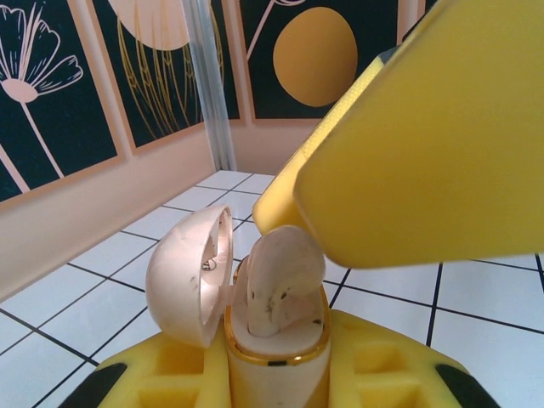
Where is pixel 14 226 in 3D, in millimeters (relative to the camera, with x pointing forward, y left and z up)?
(481, 370, -30)

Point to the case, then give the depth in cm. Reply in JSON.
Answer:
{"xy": [277, 353], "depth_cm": 6.0}

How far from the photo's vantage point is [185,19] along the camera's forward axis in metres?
0.715

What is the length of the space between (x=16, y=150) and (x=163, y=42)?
35.1cm

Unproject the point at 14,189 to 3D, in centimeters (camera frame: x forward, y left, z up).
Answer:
(47.5, 36.6, 2.3)

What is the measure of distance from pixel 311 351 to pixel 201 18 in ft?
2.616

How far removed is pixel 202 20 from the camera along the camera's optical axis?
0.717 metres

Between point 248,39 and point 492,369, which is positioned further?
point 248,39

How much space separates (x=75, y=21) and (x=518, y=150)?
65.3cm

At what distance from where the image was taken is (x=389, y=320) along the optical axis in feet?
1.116

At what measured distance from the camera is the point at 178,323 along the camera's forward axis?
0.060 meters

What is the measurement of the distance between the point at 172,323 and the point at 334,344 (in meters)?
0.032

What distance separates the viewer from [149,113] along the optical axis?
66.3 cm

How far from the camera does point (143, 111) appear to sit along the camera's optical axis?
651mm

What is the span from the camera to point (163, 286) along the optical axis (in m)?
0.060

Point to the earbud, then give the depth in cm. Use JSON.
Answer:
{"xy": [280, 272], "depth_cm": 6.4}

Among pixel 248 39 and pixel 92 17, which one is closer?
pixel 92 17

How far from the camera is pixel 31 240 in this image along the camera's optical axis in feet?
1.649

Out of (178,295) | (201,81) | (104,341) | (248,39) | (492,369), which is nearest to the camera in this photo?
(178,295)
